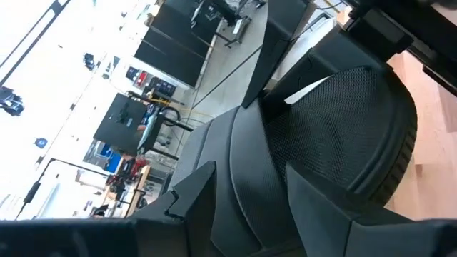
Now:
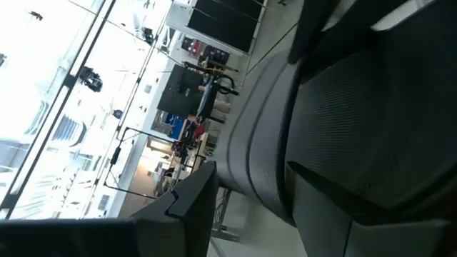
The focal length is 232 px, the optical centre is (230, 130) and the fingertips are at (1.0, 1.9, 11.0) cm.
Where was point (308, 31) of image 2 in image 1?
[263, 76]
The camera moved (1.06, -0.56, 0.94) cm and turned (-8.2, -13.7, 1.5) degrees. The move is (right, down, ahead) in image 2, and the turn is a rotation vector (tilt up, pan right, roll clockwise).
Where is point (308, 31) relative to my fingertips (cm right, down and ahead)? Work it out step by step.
Match in image 1: (263, 76)
Lens distortion: small
Corrected for the turn = (263, 76) rotated by (8.2, 13.7, -1.5) degrees = (324, 33)
Shift in x = 324 − 308 = 16 px
Pixels from centre = 324 − 230 = 94 px
Depth = (focal length × move right − pixels from centre × move ahead) ÷ shift = (232 × 1.06 − 94 × 0.94) ÷ 16 = (245.92 − 88.36) ÷ 16 = 157.56 ÷ 16 = 9.8 cm
Right of the camera = (x − centre x) × depth ÷ focal length = (308 − 230) × 9.8 ÷ 232 = 3.3 cm
Down from the camera = (y − centre y) × depth ÷ focal length = (31 − 130) × 9.8 ÷ 232 = -4.2 cm
From the fingertips = (right, down, depth) − fingertips = (3.3, -4.2, 9.8) − (1.0, 1.9, 11.0) = (2.3, -6.1, -1.2) cm
Is that point where the fingertips would close? no
